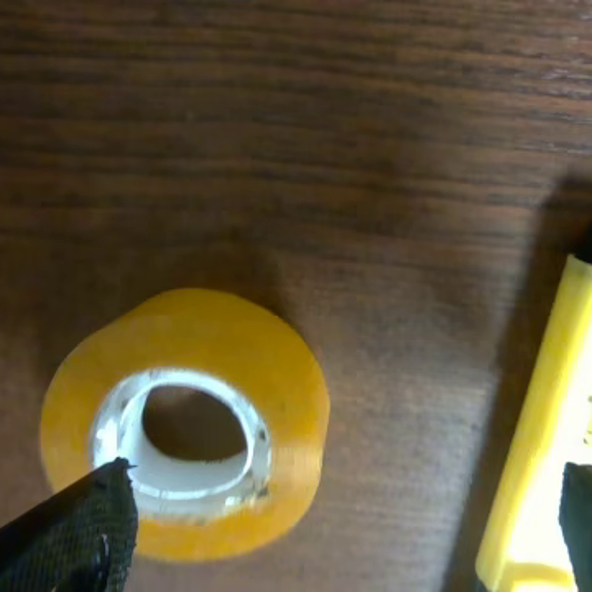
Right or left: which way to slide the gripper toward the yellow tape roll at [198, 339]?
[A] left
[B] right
A
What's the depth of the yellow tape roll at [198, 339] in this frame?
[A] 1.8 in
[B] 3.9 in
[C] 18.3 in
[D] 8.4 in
B
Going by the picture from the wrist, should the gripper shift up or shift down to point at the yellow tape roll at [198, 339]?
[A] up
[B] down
A
